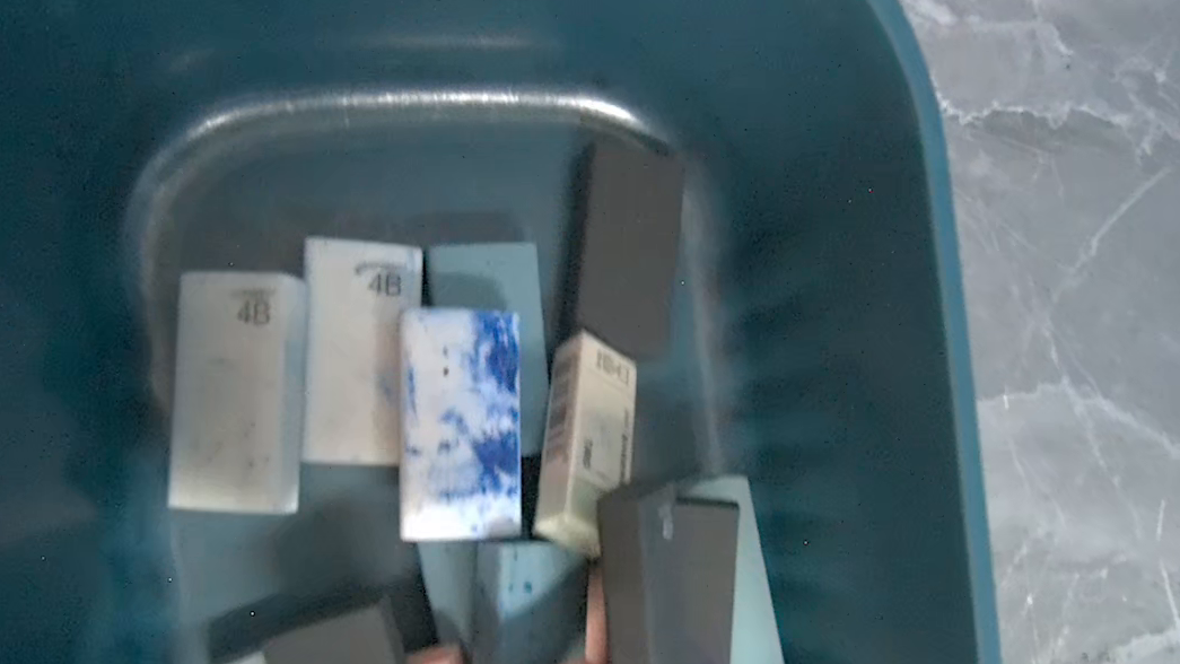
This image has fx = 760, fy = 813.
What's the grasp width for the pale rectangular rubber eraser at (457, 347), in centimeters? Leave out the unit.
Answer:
2.4
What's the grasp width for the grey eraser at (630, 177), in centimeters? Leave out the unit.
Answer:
2.3
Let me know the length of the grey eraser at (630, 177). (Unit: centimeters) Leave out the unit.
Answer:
4.6
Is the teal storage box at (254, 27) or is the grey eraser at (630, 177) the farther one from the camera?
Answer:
grey eraser
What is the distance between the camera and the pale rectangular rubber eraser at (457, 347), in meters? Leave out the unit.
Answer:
0.154
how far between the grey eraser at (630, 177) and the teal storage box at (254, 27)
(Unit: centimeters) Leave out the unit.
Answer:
8.3
